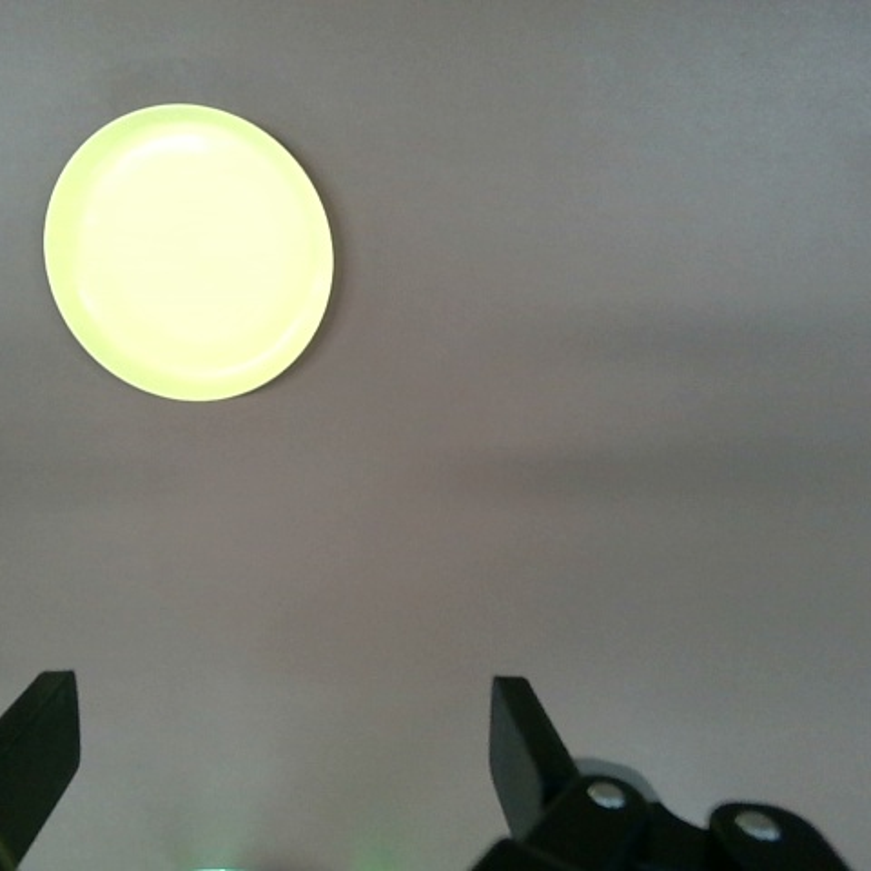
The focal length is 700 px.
> Compute the distance along the gripper's forward axis from the finger tips to the yellow plate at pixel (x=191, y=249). In cm, please.
about 31.6 centimetres
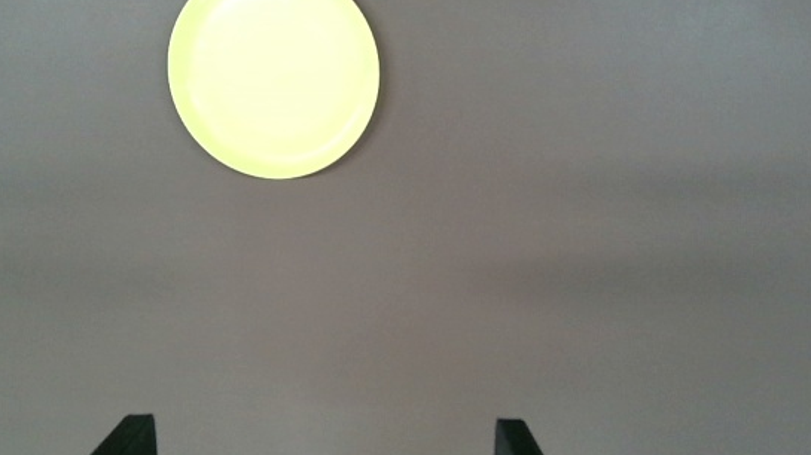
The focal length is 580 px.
> Compute the distance along the gripper's forward axis from the finger tips to the yellow plate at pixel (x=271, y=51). In cm, please.
about 36.7 centimetres
